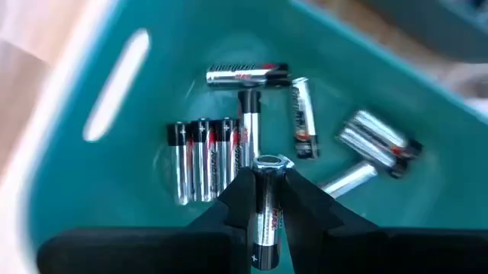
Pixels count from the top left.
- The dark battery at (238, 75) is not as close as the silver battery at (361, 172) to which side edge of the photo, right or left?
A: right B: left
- A
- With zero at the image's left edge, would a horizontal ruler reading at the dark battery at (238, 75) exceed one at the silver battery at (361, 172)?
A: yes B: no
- B
